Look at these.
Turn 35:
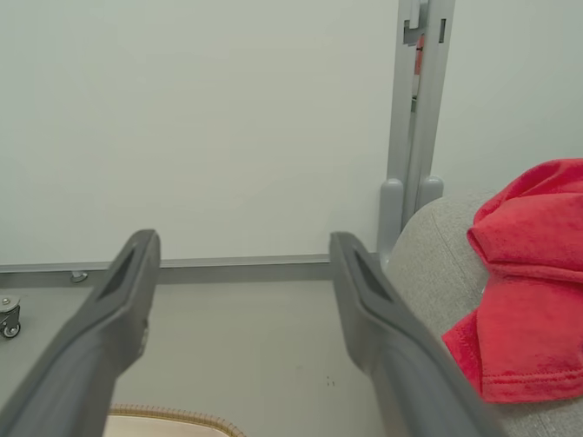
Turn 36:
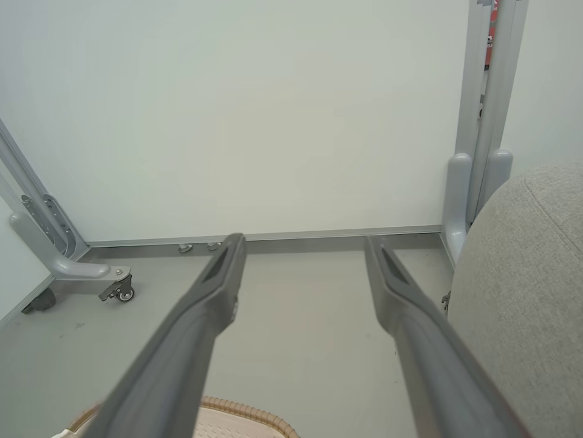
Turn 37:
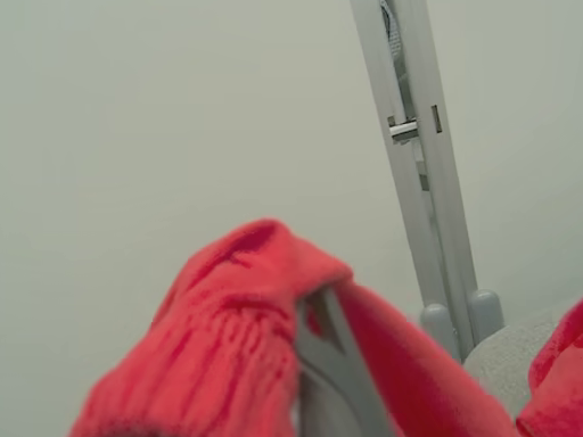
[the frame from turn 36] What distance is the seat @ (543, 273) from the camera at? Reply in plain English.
The depth is 20cm.
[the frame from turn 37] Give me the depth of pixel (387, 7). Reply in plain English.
Somewhere near 67cm.
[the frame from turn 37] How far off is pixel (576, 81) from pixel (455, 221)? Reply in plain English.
Somewhere around 22cm.
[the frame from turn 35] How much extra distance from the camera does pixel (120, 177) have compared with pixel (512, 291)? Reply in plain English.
My estimate is 45cm.
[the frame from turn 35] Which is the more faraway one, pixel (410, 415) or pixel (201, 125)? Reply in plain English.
Pixel (201, 125), it's more distant.
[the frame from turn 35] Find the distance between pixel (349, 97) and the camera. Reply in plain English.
Close to 72cm.
